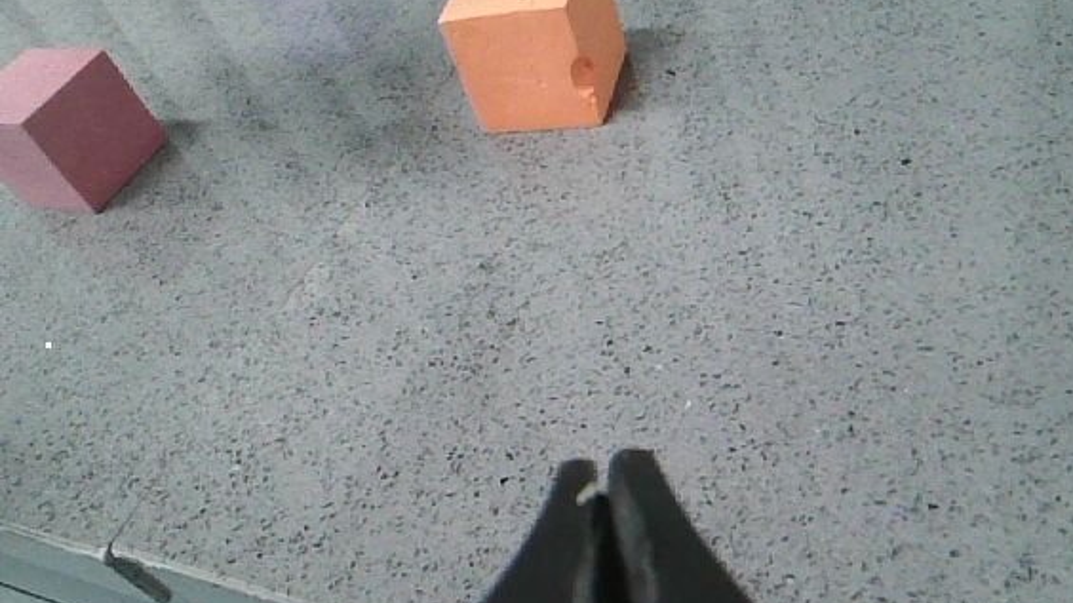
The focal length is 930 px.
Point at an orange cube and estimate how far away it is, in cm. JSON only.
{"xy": [529, 25], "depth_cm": 39.2}
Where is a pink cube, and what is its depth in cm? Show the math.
Pixel: (78, 132)
Edges: (82, 48), (82, 210)
Size in pixels = 210 - 48 = 162 px
True size ≈ 8.1 cm
Distance = focal length × true size / size in pixels = 930 × 8.1 / 162 = 46.5 cm
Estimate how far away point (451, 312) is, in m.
0.365
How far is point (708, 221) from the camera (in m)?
0.363
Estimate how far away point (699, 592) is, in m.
0.081
